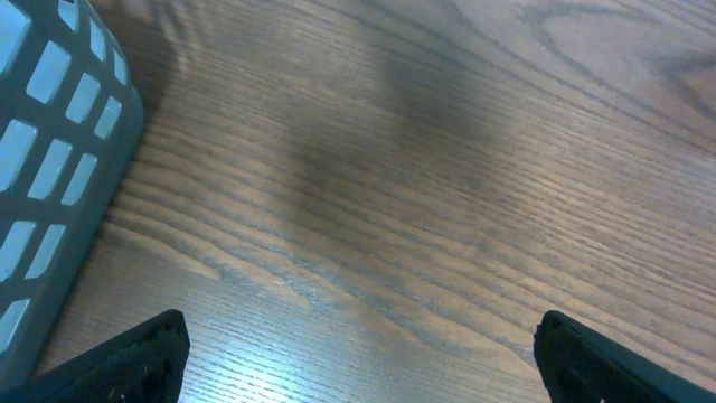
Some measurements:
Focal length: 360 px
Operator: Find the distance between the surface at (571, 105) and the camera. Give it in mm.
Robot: 268 millimetres
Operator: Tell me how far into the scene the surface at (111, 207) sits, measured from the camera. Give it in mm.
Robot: 225 millimetres
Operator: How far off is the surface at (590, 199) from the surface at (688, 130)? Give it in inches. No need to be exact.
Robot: 4 inches
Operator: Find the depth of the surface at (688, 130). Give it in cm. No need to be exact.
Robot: 27 centimetres
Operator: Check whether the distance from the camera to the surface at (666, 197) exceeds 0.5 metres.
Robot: no
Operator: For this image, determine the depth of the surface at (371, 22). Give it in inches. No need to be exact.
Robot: 10 inches
